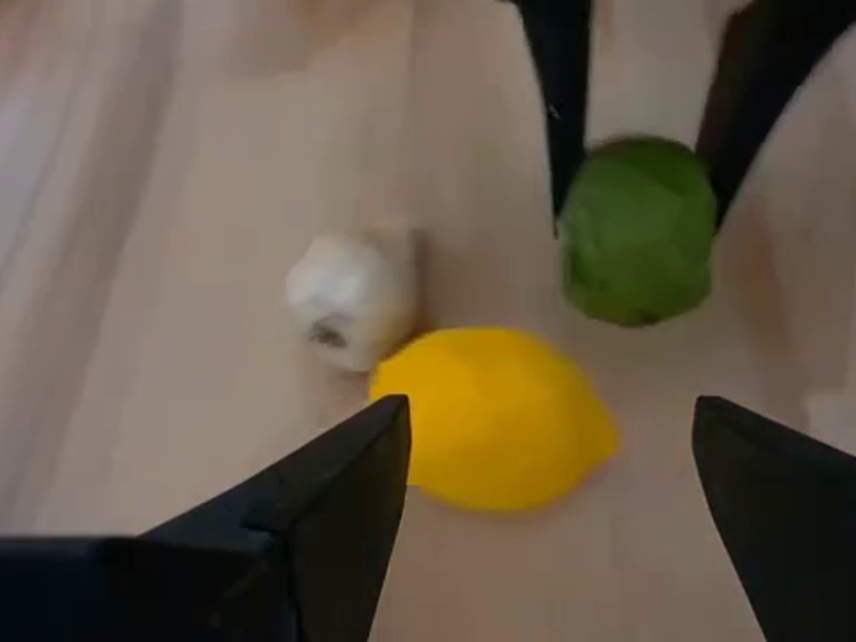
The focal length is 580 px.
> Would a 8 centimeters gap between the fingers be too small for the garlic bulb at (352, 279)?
no
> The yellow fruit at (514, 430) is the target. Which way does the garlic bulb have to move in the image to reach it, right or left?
right
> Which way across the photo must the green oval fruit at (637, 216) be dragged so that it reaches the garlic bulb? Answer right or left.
left
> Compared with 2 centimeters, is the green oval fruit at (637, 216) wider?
yes
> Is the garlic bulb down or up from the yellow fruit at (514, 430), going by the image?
up
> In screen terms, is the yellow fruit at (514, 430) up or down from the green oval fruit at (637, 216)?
down
